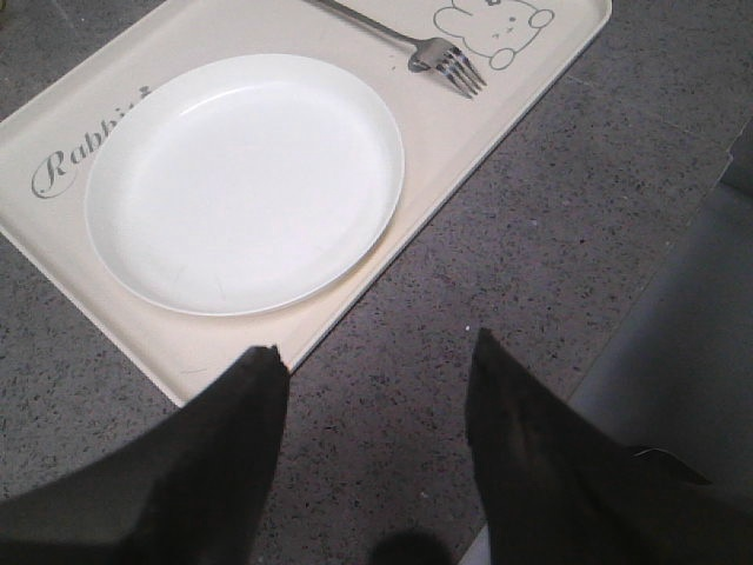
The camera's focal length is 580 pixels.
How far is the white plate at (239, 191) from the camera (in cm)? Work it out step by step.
True span ≈ 18.3 cm
Edge pixels: (88, 224), (401, 145)
Apparent span = √((401 - 88)² + (224 - 145)²) = 323 px
Distance from the camera = focal length × true span / apparent span = 580 × 18.3 / 323 = 32.9 cm
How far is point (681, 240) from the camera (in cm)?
32.2
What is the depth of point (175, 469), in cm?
7.3
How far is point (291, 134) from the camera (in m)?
0.36
